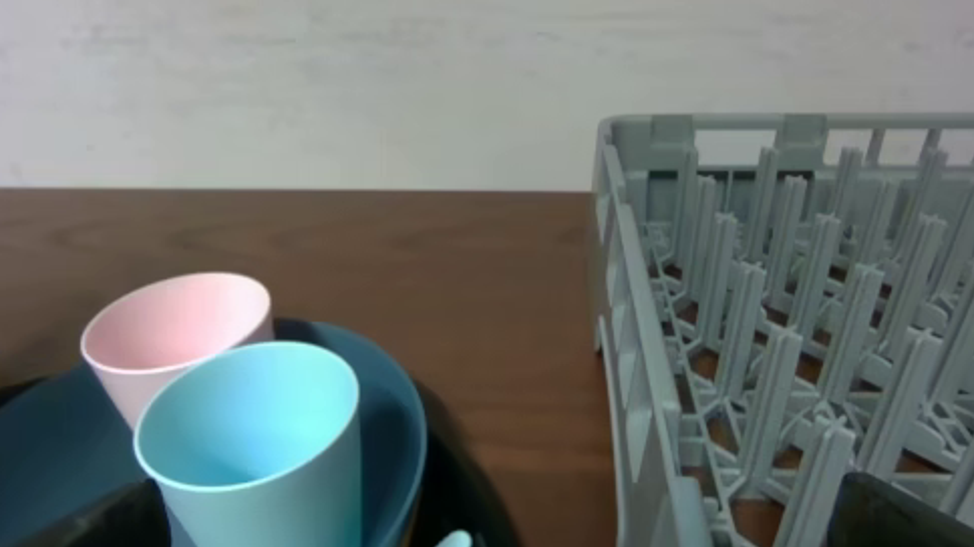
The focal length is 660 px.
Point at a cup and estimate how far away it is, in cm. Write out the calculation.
Location: (198, 314)
Endpoints: (100, 379), (254, 280)
Size in the image = √((254 - 100)² + (379 - 280)²) = 183 px
Actual size ≈ 7.5 cm
Distance from the camera = focal length · actual size / size in the image = 660 · 7.5 / 183 = 27.0 cm
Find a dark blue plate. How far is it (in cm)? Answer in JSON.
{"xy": [43, 459], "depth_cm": 28.7}
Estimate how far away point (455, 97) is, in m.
0.575
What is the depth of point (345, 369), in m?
0.231
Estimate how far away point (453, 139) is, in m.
0.595
